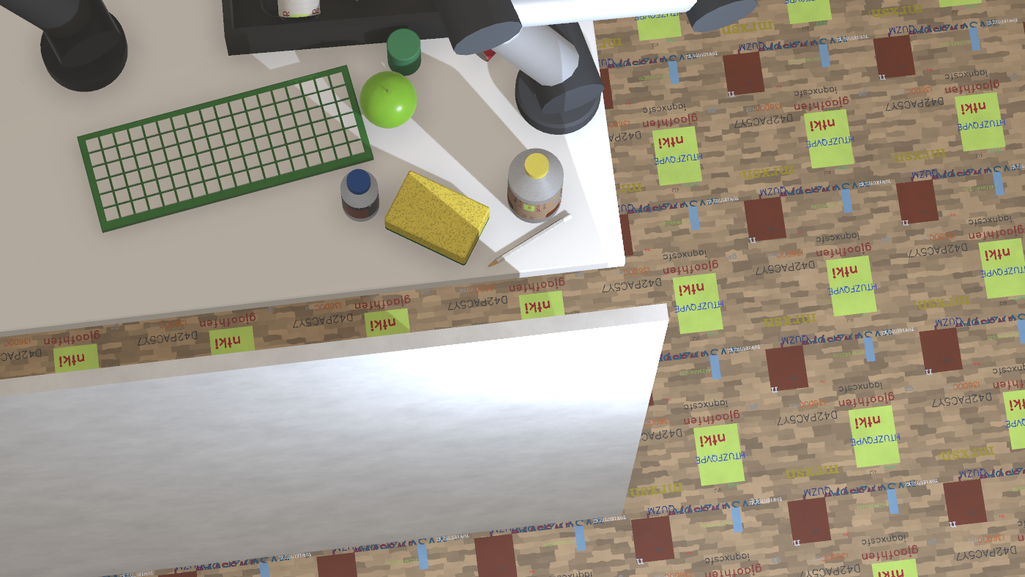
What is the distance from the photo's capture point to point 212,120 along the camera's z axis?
14.118 feet

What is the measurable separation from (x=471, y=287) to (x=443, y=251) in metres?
0.86

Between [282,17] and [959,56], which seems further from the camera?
[959,56]

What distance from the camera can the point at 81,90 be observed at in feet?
14.16

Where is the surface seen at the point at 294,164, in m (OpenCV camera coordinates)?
(-0.278, -0.158, 4.287)

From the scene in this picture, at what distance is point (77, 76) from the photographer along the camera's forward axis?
4.29 metres

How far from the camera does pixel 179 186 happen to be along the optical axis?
4.28m

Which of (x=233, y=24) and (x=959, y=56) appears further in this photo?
(x=959, y=56)

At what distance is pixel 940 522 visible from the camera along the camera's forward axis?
502.5 centimetres

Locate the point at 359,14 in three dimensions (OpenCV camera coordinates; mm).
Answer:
(-198, -355, 4354)

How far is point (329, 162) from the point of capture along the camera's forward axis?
429.1 cm

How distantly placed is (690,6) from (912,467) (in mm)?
1281

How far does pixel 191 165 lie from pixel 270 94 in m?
0.14

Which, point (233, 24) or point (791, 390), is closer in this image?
point (233, 24)

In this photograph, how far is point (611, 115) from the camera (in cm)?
518.1

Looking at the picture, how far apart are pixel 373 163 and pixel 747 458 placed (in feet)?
3.29

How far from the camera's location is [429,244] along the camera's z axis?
425.5 cm

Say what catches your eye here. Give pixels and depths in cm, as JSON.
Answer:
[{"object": "bottle", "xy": [359, 195], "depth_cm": 420.2}, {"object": "sponge", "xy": [437, 217], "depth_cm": 424.8}]
